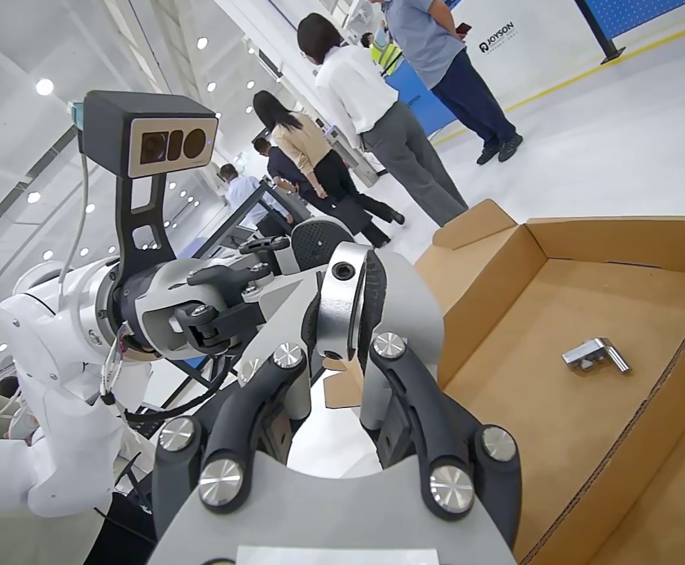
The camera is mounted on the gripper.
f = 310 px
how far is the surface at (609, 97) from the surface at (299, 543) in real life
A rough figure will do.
277 cm.

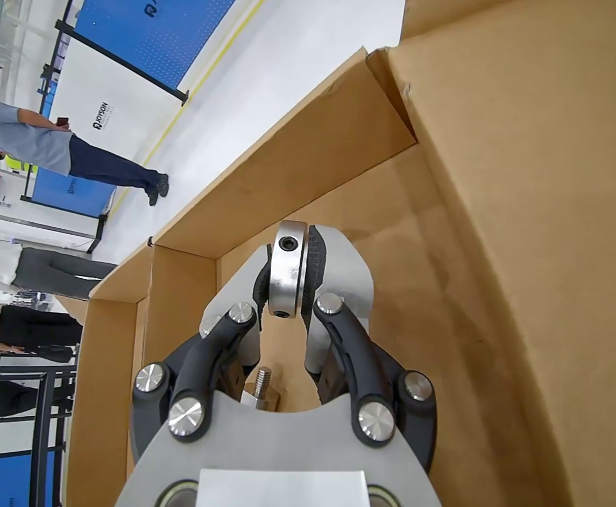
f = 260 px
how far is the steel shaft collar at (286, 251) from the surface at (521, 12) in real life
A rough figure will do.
13 cm.

